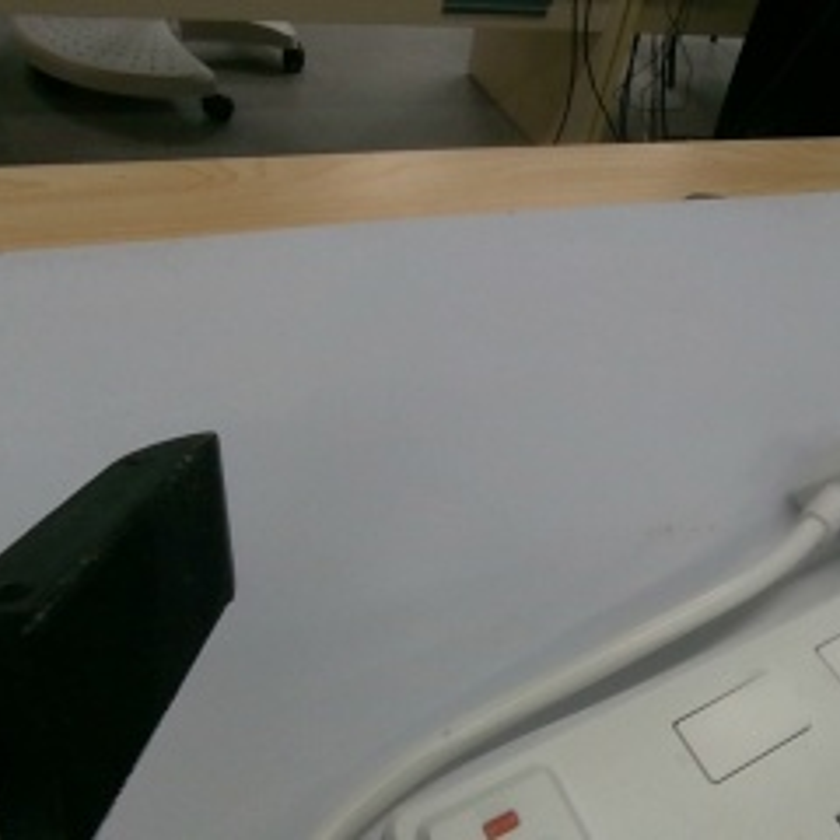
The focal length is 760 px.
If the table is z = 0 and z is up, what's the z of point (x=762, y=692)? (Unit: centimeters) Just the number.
2.5

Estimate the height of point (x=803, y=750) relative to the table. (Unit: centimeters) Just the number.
2.5

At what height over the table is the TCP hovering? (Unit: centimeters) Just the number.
9.1

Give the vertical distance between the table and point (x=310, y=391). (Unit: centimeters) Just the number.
0.0

